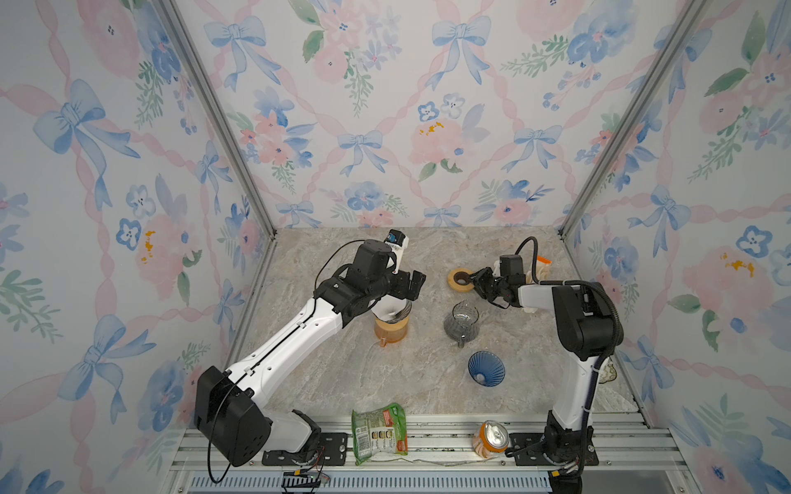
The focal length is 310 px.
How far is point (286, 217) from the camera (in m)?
1.219
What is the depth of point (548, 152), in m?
1.012
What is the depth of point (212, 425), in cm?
43.1
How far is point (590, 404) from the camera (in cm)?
60.9
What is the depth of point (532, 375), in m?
0.877
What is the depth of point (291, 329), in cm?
48.1
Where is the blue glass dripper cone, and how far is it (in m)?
(486, 369), 0.847 m
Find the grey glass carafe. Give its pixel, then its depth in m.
(462, 326), 0.881 m
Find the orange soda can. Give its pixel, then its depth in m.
(491, 432), 0.684 m
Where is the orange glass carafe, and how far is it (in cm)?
(386, 332), 87.9 cm
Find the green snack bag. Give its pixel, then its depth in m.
(381, 430), 0.751 m
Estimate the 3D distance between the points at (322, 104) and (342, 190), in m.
0.301
